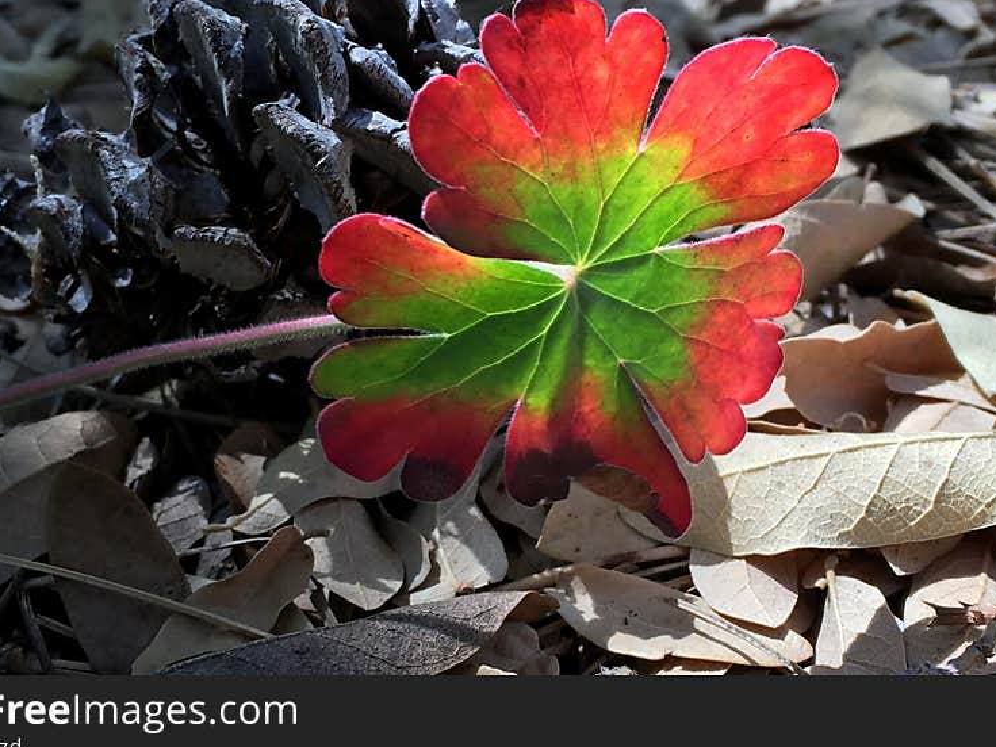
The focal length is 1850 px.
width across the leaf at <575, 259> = 5.9 cm
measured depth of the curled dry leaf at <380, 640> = 19.4 cm
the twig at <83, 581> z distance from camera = 20.1 cm
